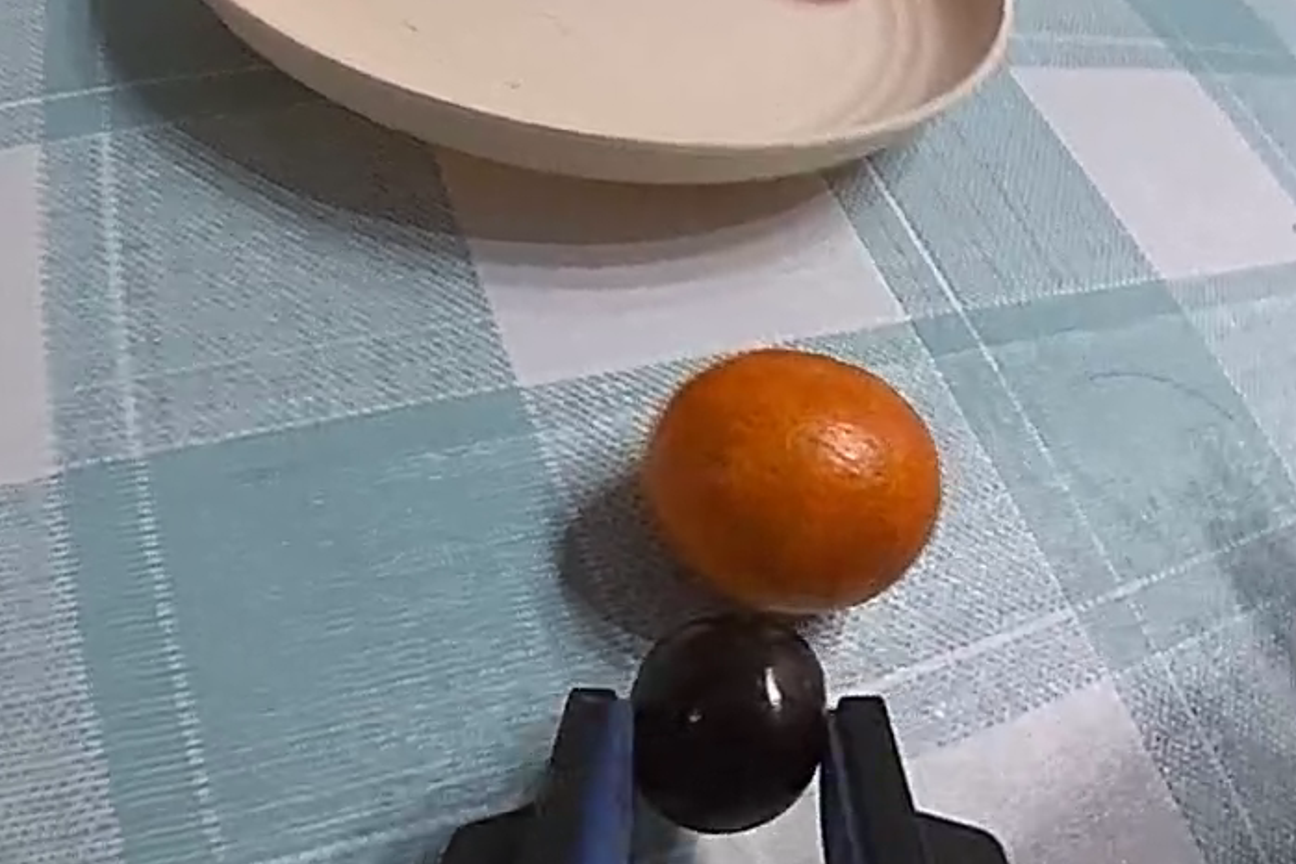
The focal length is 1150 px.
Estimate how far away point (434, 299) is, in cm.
18.4
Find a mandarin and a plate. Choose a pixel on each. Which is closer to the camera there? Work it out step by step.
Mandarin: at (792, 479), depth ≈ 14.5 cm
Plate: at (648, 52), depth ≈ 23.2 cm
Compare the depths: 14.5 < 23.2
Closer to the camera: mandarin
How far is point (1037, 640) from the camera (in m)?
0.181
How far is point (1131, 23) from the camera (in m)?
0.317
